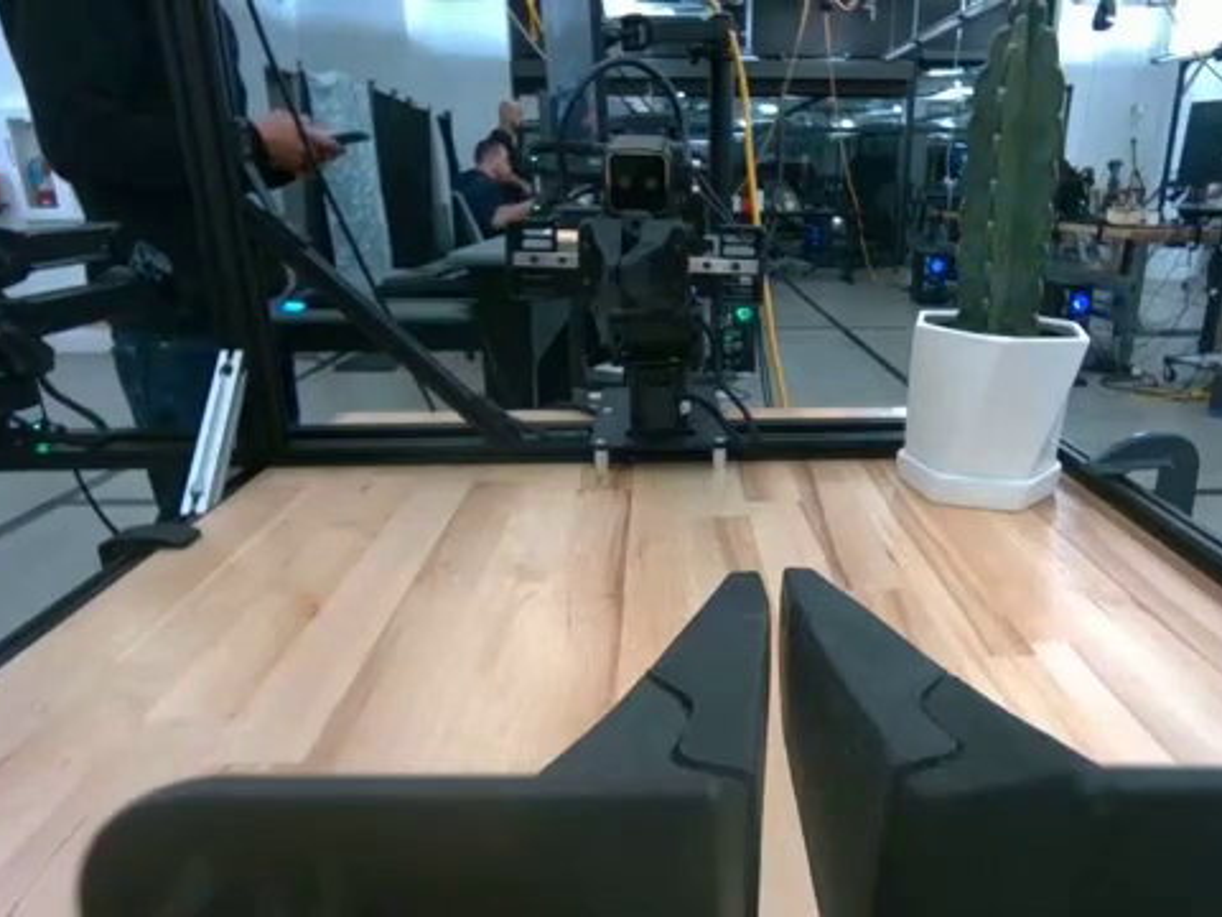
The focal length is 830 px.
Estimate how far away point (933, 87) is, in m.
5.712
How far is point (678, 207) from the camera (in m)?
0.587
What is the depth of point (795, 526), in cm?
62.8
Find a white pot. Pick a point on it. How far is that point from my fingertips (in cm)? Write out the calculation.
Where the fingertips would meet: pixel (776, 603), depth ≈ 10.9 cm
White pot: pixel (989, 390), depth ≈ 62.3 cm
Ahead = object depth - fingertip depth = 62.3 - 10.9 = 51.4 cm
Right of the fingertips ≈ 21.1 cm
Down from the fingertips ≈ -7.3 cm
Straight-line distance = √(ahead² + right² + down²) = √(51.4² + 21.1² + (-7.3)²) = 56.0 cm
